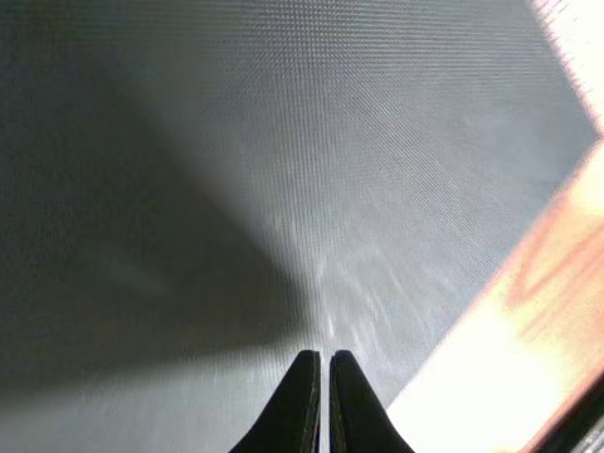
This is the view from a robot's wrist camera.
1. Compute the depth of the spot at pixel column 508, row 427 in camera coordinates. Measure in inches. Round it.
12 inches
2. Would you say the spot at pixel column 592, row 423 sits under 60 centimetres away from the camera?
Yes
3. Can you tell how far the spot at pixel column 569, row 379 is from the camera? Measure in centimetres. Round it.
32 centimetres
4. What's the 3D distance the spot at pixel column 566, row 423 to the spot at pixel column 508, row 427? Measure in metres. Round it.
0.08 metres
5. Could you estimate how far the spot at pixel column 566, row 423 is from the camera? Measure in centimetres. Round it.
34 centimetres
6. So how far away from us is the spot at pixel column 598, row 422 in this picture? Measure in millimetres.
328 millimetres
